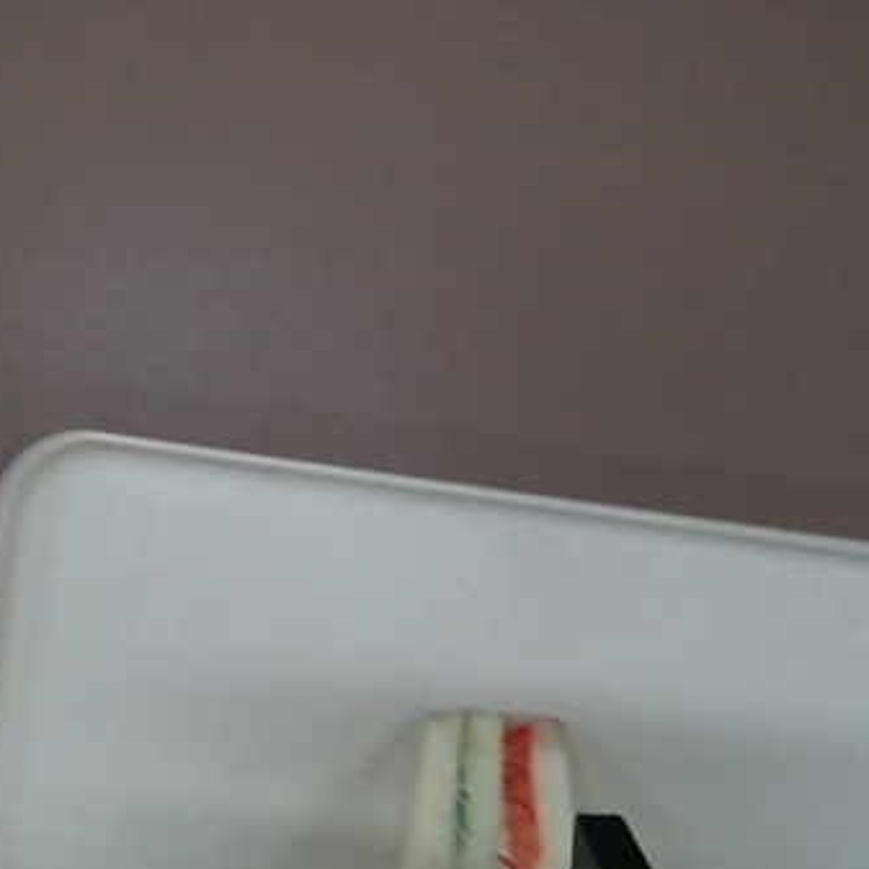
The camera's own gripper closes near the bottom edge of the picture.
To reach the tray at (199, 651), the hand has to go left.
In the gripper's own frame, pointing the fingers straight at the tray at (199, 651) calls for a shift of 4.5 cm to the left and 3.3 cm down.
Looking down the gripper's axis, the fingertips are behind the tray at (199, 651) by 19.9 cm.
